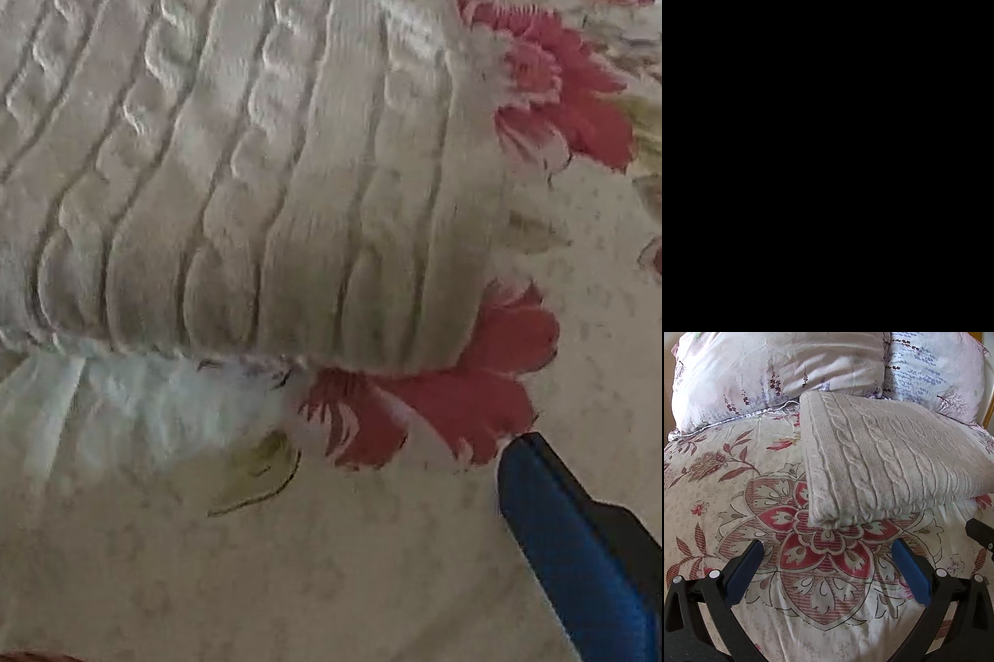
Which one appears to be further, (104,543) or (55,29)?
(55,29)

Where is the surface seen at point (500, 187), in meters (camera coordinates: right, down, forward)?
(0.029, -0.023, 0.101)

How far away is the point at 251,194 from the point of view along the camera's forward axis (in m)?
0.105

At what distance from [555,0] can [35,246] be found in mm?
260

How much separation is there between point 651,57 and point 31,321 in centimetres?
26.0

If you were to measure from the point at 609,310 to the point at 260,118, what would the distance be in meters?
0.099

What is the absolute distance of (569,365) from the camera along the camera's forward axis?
0.142m

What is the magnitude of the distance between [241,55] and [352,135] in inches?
1.61

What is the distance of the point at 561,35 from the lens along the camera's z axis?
0.232 metres

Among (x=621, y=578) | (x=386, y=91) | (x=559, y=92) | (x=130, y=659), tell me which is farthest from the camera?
(x=559, y=92)

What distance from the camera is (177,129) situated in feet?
0.399

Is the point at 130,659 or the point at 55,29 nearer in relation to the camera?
the point at 130,659

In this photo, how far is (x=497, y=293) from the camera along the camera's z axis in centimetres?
15.2

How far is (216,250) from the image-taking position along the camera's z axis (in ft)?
0.321

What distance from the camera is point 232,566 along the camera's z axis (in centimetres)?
11.2

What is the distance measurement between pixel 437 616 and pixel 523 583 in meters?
0.018

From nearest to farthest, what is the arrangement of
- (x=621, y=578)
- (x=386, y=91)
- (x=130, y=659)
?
(x=621, y=578), (x=130, y=659), (x=386, y=91)

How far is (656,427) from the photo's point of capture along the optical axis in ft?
0.438

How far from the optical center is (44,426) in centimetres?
12.4

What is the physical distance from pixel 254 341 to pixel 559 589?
0.215 ft

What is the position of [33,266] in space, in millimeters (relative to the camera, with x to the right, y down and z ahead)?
(-50, -10, 98)

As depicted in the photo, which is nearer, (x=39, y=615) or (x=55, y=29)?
(x=39, y=615)

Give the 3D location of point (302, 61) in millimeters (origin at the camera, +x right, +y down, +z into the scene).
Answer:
(-5, -61, 133)
